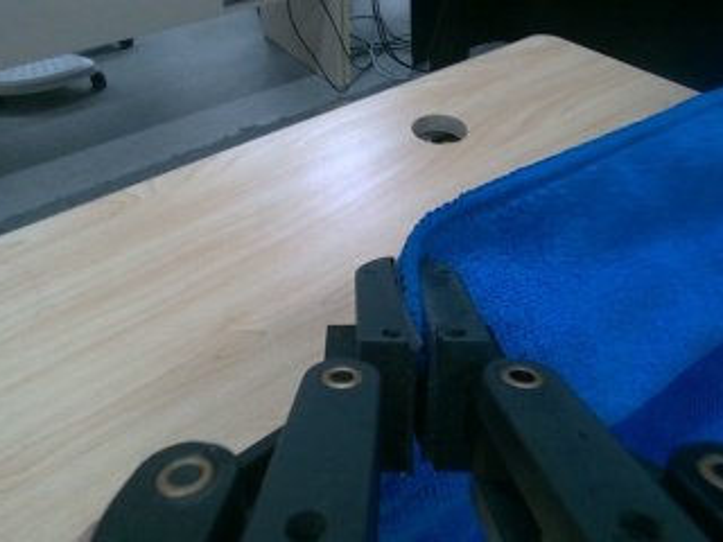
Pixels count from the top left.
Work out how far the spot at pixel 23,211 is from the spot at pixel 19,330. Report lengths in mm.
1179 millimeters
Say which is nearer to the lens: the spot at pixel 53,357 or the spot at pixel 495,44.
The spot at pixel 53,357
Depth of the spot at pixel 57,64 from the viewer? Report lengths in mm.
1569 millimeters
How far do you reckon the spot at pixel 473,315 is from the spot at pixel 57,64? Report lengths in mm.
1920 millimeters
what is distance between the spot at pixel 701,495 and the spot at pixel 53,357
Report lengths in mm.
309 millimeters
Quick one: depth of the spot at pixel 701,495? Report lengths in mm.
56 millimeters
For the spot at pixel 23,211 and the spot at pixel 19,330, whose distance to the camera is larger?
The spot at pixel 23,211
